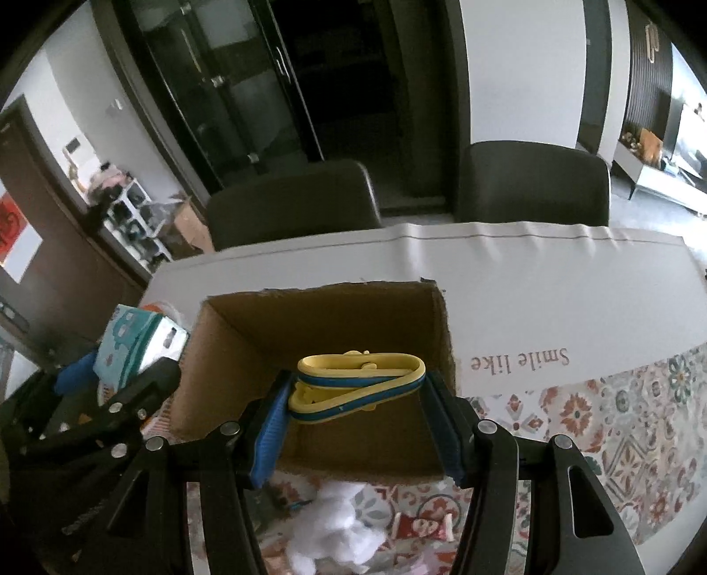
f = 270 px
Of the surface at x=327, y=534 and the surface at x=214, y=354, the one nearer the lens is the surface at x=327, y=534.
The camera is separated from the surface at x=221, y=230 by 52.0 cm.
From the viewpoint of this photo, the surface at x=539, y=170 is 38.8 cm away.
